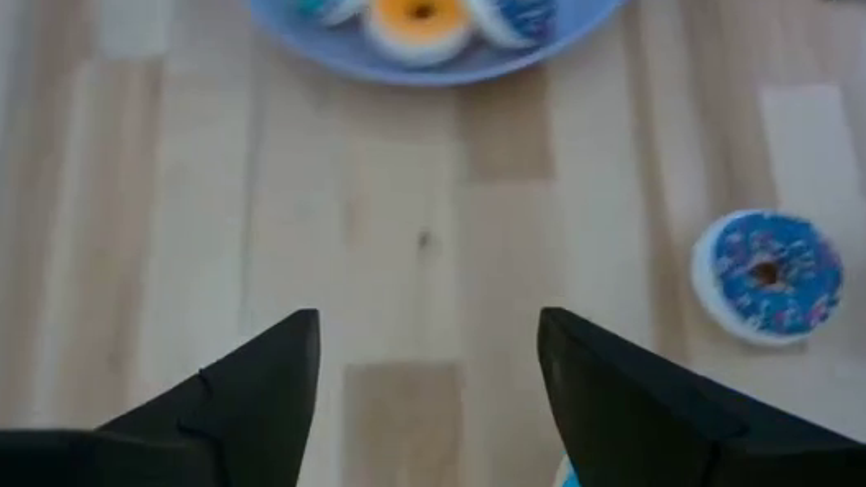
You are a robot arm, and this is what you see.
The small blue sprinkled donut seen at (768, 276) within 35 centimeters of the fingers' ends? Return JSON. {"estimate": true}
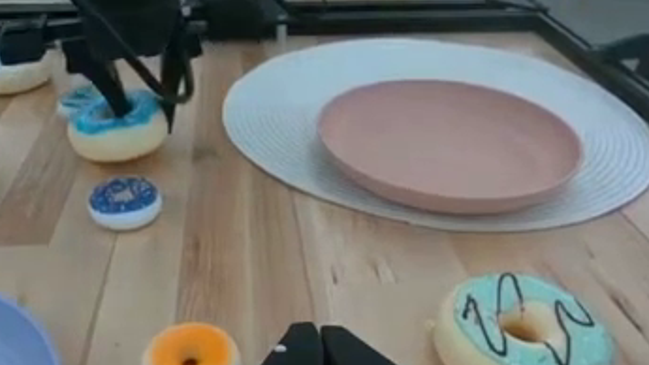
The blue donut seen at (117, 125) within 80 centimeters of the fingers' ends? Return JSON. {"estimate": true}
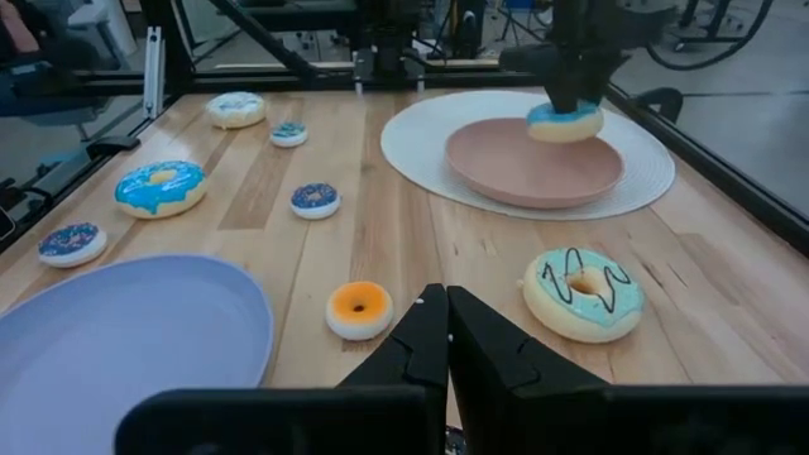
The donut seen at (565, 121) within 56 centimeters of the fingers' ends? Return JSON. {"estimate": true}
